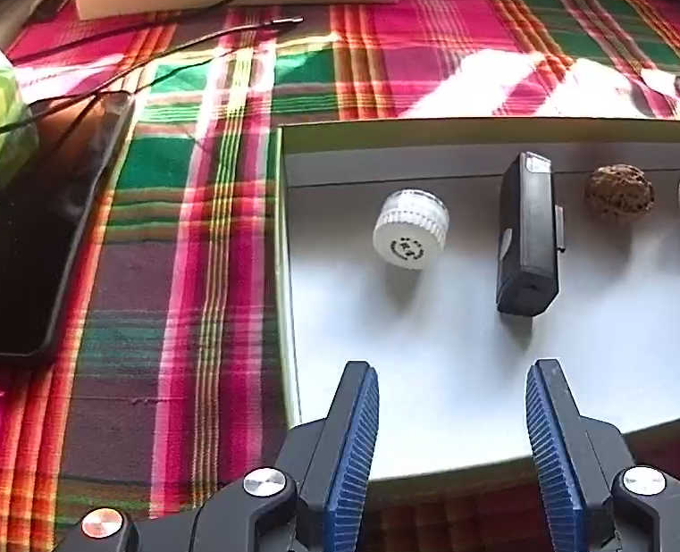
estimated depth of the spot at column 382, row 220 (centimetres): 20.3
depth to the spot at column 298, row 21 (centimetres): 34.3
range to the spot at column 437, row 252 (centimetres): 20.5
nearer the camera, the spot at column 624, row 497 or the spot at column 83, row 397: spot at column 624, row 497
